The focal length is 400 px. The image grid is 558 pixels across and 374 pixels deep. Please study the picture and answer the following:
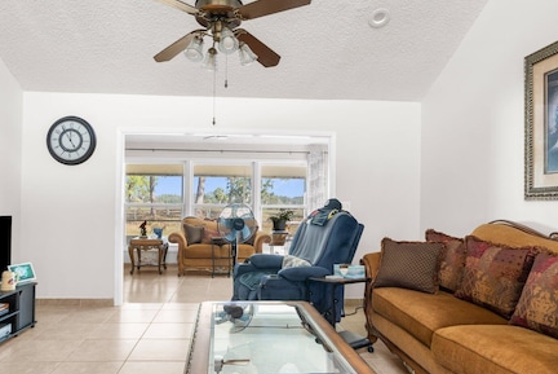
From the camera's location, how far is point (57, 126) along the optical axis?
13.2 feet

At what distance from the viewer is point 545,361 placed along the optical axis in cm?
156

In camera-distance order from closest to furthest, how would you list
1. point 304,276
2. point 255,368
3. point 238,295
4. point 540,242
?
point 255,368
point 540,242
point 304,276
point 238,295

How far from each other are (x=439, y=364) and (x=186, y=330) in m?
2.09

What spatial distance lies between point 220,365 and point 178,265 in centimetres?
492

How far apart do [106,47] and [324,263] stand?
2643mm

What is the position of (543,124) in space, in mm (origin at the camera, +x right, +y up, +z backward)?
(1695, 394, -2783)

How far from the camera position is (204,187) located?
25.0ft

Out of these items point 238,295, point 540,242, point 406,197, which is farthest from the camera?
point 406,197

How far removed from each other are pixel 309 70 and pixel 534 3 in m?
1.77

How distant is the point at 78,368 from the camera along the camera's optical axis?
2.48 metres

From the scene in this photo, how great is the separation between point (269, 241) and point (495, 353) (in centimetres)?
521

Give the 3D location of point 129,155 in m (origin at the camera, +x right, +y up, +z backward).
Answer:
(-2.79, 0.57, -7.32)

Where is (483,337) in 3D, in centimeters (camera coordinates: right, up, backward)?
(90, -67, -184)

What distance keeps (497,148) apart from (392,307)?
1.52m

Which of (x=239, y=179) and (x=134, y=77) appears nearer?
(x=134, y=77)

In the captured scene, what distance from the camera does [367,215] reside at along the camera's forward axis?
14.7 feet

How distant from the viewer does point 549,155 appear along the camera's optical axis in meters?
2.72

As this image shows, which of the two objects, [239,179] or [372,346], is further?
[239,179]

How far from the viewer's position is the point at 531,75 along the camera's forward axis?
9.45ft

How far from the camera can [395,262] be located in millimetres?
2989

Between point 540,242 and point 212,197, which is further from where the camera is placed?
point 212,197

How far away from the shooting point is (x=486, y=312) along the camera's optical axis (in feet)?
7.64
